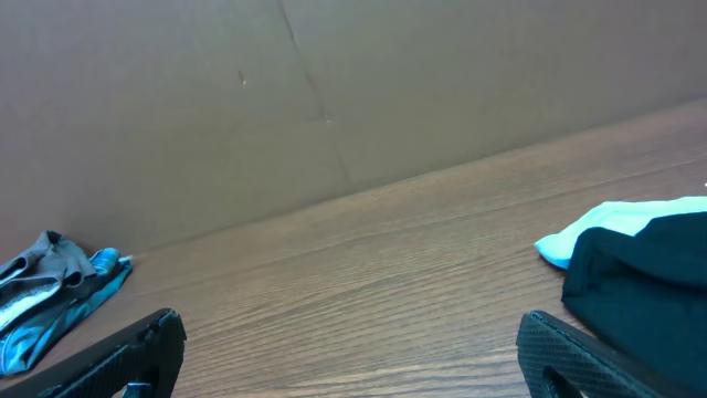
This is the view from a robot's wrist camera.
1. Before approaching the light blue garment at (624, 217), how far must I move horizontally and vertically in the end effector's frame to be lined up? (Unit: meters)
Shift 0.278 m right and 0.097 m down.
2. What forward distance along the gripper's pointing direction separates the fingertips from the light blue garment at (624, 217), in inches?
Around 9.9 in to go.
